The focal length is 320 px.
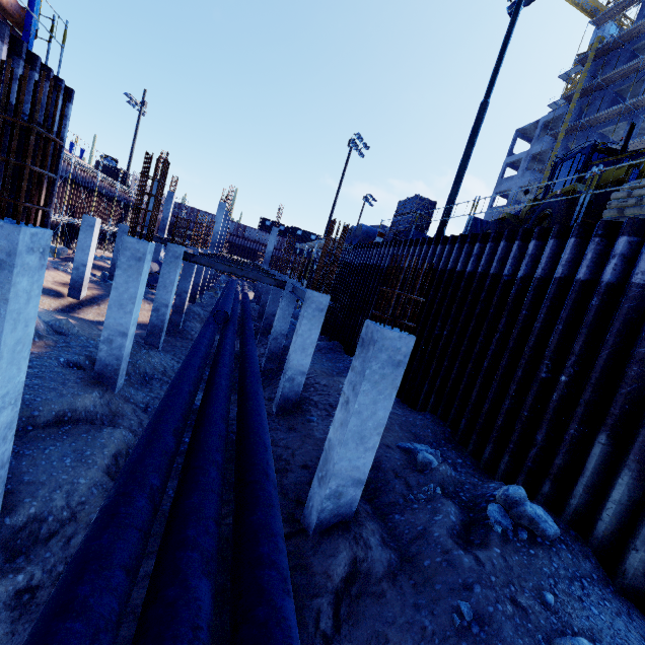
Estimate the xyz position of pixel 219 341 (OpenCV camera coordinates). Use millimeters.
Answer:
(-3927, 712, 12355)

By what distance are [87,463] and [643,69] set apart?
4932cm

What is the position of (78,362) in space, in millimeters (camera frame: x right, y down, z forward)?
(-7145, 1170, 9493)

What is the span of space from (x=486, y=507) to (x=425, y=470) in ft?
4.14

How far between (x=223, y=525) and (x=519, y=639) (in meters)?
4.42

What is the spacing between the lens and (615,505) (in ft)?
17.1

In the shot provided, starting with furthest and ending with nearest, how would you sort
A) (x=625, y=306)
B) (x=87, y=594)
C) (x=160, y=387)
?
(x=160, y=387) > (x=625, y=306) > (x=87, y=594)

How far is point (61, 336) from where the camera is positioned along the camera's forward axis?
10565mm

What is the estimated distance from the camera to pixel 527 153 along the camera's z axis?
41357mm

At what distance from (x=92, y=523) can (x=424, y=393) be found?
903 centimetres

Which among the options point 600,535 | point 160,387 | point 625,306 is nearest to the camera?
point 600,535

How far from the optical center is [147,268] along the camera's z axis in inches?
342

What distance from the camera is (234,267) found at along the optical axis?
13.9m

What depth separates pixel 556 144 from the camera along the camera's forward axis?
113 feet

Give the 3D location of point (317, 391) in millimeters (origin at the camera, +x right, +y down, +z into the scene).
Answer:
(-167, 2449, 11446)

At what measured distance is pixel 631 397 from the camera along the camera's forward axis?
543 centimetres

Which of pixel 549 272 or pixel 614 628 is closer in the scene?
pixel 614 628

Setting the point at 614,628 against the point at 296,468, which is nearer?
the point at 614,628

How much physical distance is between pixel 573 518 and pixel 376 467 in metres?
3.52

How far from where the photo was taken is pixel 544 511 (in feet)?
18.3

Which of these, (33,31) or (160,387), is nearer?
(33,31)

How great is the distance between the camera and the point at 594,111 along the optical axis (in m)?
34.0

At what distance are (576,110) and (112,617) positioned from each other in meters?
52.0
